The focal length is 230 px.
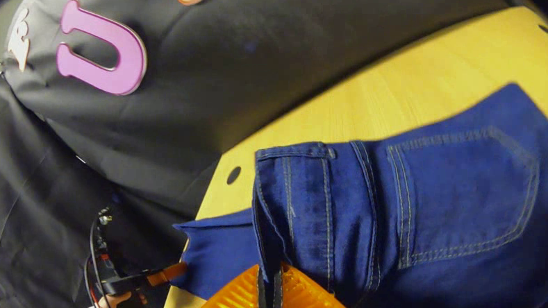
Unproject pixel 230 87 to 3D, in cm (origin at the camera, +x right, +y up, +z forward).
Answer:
(-9.0, 16.2, 44.6)

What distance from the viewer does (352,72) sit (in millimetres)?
399

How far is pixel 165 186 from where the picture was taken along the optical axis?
0.728 m

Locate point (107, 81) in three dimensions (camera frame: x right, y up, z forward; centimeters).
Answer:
(-41.0, 21.6, 41.2)

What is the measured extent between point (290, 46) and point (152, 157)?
549 mm

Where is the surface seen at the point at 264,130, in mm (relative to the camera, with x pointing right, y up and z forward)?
(-23, 63, 531)

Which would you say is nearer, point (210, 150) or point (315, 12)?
point (315, 12)

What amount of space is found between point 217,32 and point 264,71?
12.9 centimetres

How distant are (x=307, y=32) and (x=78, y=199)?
3.107ft

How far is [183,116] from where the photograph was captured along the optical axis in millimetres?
514

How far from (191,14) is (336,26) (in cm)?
25.8

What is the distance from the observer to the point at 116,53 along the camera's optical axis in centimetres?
35.1

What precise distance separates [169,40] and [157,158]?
433mm

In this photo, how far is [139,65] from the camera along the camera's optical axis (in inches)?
15.01

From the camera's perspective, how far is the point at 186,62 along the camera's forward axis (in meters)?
0.391

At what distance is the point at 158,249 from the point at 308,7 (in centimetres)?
95.8

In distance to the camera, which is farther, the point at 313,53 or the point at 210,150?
the point at 210,150

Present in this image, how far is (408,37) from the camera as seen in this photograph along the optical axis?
1.024 feet

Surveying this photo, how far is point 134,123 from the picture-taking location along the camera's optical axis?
1.748 ft

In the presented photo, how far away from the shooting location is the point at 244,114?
0.507 metres
